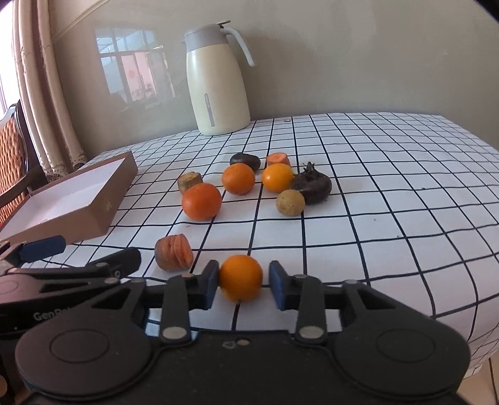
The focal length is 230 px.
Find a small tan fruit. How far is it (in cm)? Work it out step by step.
Pixel: (290, 202)
Edges: (275, 203), (305, 203)
Span in pixels = 305 − 275 = 30 px
Physical span ≈ 2.8 cm
Distance from the camera = focal length × physical span / span in pixels = 230 × 2.8 / 30 = 21.5 cm
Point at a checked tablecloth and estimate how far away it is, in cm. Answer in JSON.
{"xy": [390, 174], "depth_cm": 25.3}
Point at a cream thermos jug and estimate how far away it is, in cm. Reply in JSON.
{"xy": [218, 87], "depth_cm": 45.1}
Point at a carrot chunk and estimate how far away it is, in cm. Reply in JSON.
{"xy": [174, 251], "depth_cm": 17.8}
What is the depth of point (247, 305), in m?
0.151
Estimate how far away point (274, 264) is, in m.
0.125
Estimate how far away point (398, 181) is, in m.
0.238
